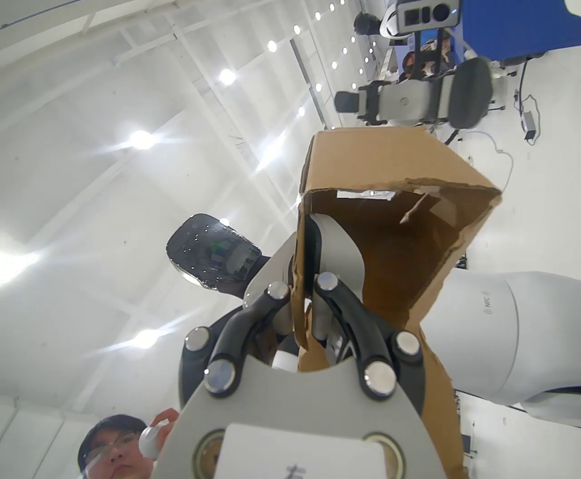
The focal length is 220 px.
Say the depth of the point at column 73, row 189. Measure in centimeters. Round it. about 295 cm
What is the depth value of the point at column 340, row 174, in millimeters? about 101 mm
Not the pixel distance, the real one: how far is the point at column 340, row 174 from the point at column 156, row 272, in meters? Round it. about 4.54 m
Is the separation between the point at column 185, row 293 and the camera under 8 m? yes
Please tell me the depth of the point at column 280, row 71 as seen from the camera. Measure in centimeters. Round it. about 496 cm
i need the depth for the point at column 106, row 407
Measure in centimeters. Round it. about 359 cm
